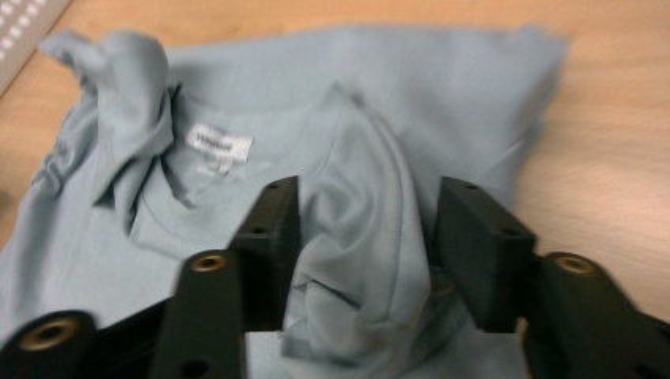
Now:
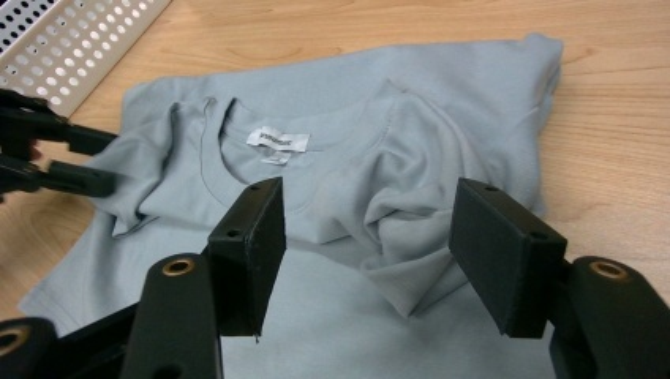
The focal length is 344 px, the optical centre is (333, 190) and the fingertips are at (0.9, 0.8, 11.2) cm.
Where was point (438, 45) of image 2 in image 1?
[409, 30]
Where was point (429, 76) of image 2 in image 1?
[389, 80]
